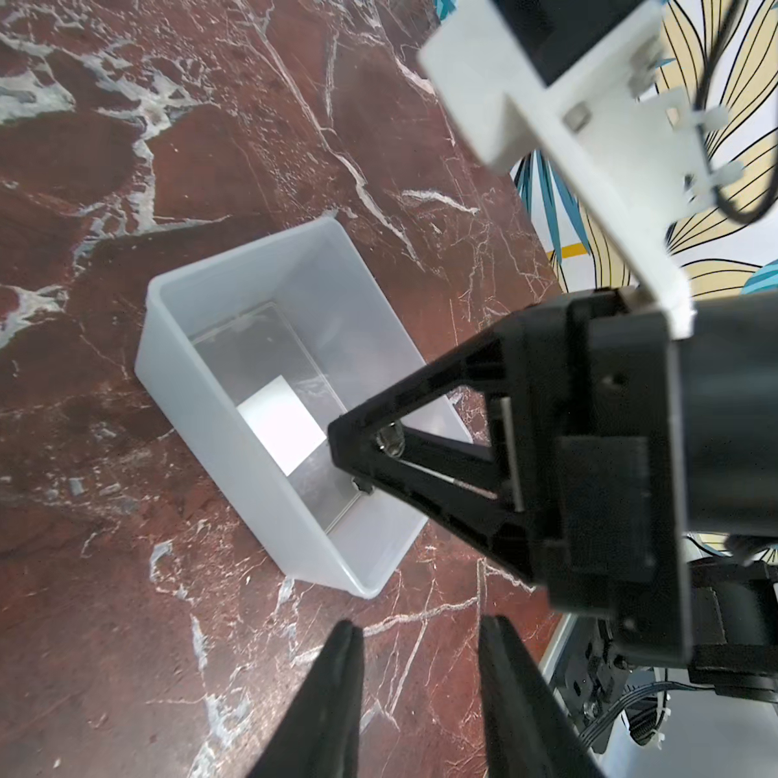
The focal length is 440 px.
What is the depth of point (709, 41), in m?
0.481
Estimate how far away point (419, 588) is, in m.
0.287
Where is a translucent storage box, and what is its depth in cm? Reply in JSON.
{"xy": [273, 336], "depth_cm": 26.5}
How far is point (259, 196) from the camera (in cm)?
29.2
